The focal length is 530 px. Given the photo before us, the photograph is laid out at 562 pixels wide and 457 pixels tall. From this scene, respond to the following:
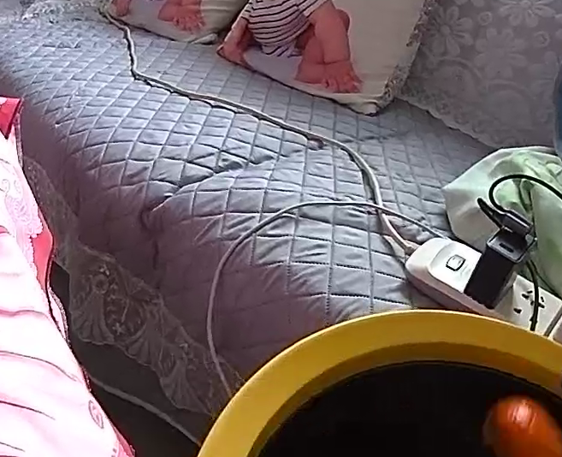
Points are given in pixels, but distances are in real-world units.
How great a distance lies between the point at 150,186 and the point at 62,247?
17.1 cm

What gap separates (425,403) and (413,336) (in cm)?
4.3

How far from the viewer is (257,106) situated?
0.791 metres

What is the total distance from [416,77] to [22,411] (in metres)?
0.902

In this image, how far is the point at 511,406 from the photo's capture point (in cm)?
24.9

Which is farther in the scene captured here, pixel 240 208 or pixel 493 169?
pixel 493 169

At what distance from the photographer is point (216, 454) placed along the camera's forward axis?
0.192m

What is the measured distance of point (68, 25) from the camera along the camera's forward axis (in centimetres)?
112.2

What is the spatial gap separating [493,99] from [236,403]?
0.811 meters

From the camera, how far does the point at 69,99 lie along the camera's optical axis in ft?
2.388

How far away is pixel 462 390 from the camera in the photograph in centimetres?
26.9

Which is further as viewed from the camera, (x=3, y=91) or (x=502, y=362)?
(x=3, y=91)

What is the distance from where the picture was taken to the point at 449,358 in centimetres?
26.4

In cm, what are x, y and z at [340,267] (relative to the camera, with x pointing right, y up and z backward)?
(5.3, -3.5, -47.1)

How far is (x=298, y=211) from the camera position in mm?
538

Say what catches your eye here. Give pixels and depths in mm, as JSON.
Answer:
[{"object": "peel", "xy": [529, 441], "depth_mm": 233}]

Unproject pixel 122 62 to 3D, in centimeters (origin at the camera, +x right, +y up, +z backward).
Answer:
(-29.6, 31.0, -90.3)

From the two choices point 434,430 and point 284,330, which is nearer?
point 434,430
